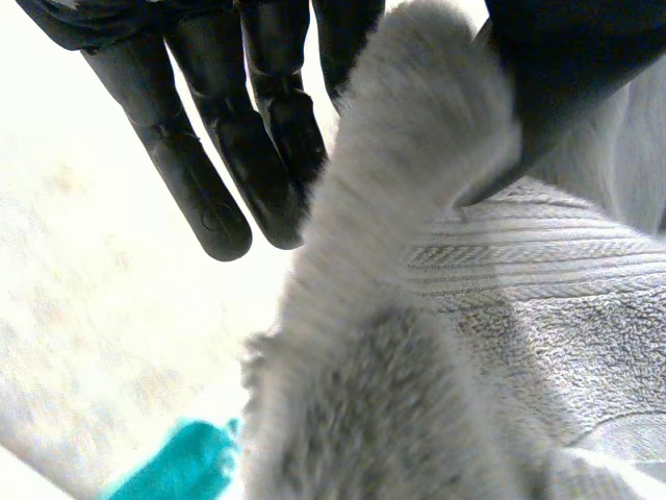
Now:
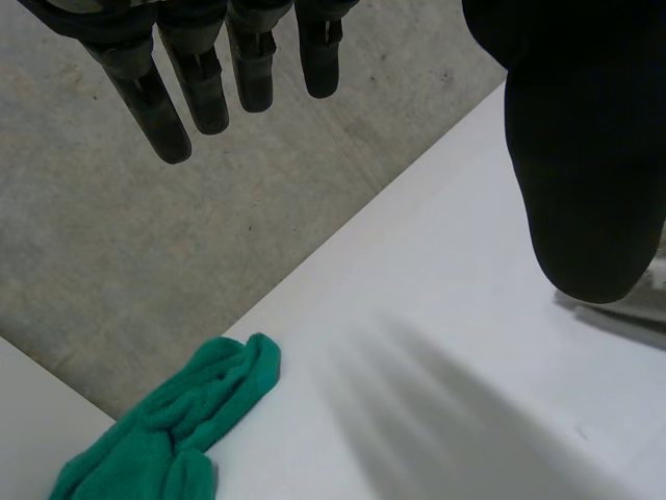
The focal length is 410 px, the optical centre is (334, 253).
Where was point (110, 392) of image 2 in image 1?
[74, 474]
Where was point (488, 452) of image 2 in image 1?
out of view
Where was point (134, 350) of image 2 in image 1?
[103, 429]
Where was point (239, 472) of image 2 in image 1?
out of view
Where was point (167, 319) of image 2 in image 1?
[138, 396]
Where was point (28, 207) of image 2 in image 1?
[10, 291]
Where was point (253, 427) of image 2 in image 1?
out of view
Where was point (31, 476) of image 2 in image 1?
out of view
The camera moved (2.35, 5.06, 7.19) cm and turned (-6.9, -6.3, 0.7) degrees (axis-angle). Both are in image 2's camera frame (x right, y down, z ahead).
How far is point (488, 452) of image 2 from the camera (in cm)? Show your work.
In image 1: out of view, so can't triangulate
Depth ≈ 22.2 cm
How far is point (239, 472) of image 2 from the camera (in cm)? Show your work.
In image 1: out of view, so can't triangulate
Depth ≈ 34.3 cm
